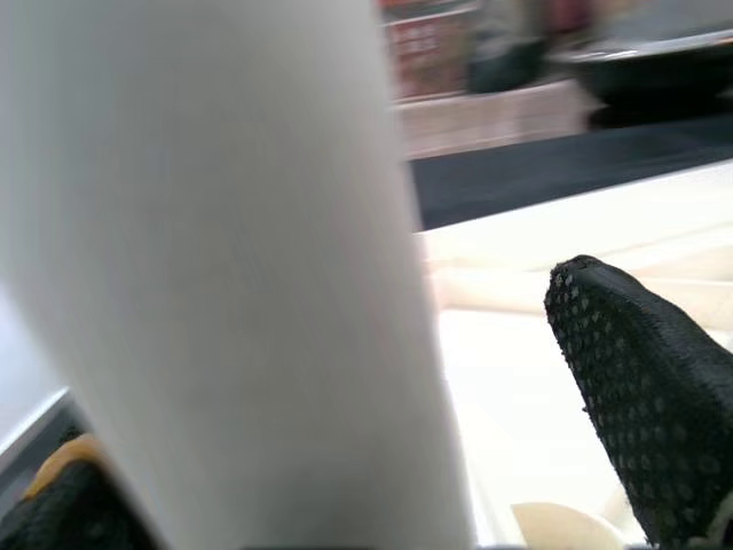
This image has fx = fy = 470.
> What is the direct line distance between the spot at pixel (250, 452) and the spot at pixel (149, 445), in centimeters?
Approx. 1.2 cm
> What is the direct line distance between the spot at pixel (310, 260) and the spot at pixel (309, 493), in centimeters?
Approx. 3.3 cm
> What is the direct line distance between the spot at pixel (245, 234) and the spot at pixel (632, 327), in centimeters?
Approx. 5.7 cm
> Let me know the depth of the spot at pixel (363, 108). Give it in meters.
Approx. 0.052 m
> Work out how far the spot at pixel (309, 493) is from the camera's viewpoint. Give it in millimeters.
Approx. 60 mm
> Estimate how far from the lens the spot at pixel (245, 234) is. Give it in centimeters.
Approx. 4.6 cm
